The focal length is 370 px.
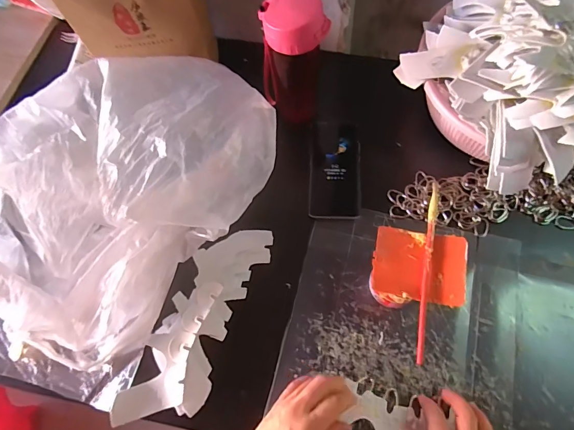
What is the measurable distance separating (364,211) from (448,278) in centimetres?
15.5

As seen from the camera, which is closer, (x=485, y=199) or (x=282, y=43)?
(x=282, y=43)

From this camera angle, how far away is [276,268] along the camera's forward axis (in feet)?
1.662

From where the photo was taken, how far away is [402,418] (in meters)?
0.414

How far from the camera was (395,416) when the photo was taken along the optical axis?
1.355 feet

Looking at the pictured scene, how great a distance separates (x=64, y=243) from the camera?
482 millimetres

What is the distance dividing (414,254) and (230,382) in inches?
10.66

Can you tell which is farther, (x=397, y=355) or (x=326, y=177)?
(x=326, y=177)

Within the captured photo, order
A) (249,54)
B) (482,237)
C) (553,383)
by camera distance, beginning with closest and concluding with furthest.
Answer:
(553,383) → (482,237) → (249,54)

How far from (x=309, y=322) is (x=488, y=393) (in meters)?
0.222

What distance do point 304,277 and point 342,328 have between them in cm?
8.0

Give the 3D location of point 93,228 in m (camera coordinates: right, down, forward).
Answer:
(-0.275, 0.019, 0.542)

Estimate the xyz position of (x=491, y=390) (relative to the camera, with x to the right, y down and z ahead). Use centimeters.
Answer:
(23.8, 20.4, 42.3)

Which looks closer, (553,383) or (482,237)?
(553,383)

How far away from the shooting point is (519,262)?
478 mm

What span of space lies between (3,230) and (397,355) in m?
0.527

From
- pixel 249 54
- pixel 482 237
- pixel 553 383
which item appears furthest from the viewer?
pixel 249 54

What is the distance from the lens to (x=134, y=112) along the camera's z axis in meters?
0.458

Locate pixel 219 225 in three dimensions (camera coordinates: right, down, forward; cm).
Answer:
(-8.3, 1.2, 46.1)

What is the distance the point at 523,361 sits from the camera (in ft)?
1.433

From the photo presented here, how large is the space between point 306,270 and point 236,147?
185mm

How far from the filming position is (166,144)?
0.435m

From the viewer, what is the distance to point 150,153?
0.441 meters
